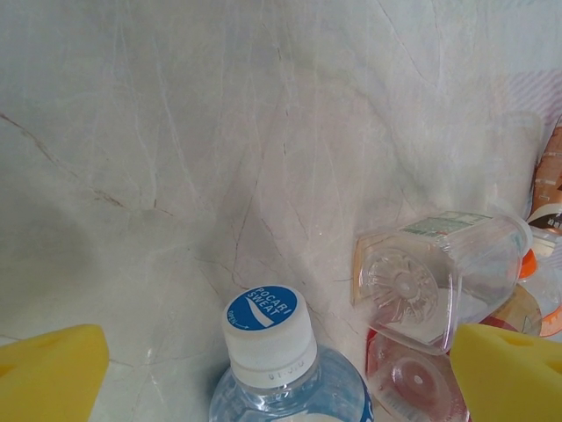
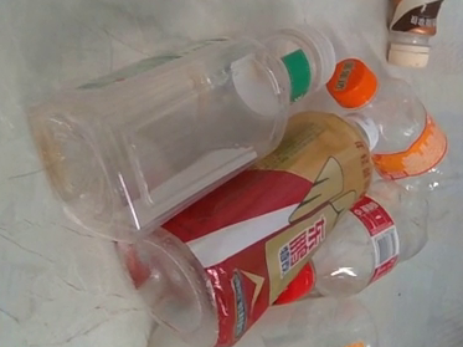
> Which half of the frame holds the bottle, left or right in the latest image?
left
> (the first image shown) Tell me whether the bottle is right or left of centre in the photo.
right
